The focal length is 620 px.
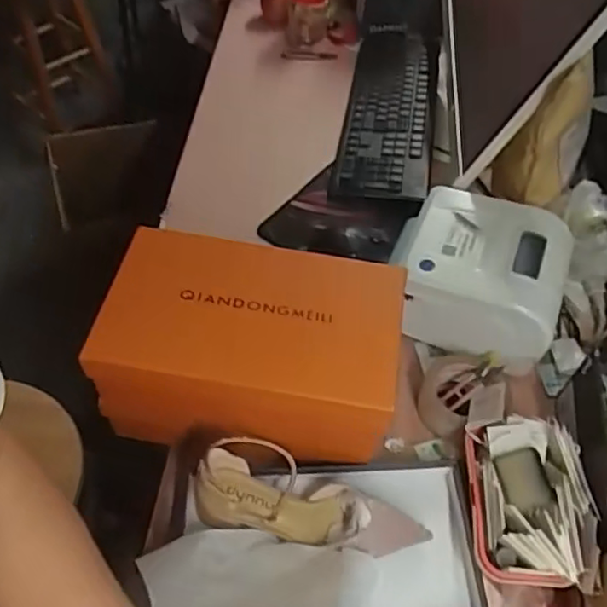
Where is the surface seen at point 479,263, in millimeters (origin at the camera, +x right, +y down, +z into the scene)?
(208, -48, 731)

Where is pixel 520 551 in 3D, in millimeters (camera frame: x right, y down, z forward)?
(200, 228, 568)

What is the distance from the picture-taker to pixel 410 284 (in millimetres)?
717

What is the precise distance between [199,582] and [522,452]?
0.338 m

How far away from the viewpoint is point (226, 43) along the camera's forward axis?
1.176 meters

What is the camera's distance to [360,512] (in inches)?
24.23

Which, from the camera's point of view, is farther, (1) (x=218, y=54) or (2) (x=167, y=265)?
(1) (x=218, y=54)

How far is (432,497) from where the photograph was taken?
0.659 metres

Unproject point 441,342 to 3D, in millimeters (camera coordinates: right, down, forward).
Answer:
(171, 48, 767)

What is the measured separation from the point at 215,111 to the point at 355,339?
0.787 metres

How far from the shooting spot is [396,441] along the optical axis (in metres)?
0.714

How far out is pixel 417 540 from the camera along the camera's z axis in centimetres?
62.8

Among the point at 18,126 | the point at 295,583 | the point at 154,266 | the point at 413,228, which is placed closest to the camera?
the point at 295,583

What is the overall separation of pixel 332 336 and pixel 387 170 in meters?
0.434

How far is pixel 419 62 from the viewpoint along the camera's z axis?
3.546ft

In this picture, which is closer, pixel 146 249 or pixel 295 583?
pixel 295 583

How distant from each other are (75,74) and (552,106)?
1.581m

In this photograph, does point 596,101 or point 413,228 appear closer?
point 413,228

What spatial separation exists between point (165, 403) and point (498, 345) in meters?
0.390

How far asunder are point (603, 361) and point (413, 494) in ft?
0.843

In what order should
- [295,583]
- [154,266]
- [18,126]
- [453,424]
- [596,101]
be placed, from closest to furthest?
[295,583] < [154,266] < [453,424] < [596,101] < [18,126]

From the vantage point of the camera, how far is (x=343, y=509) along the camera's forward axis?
64.2 cm

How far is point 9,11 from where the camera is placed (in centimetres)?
157.9
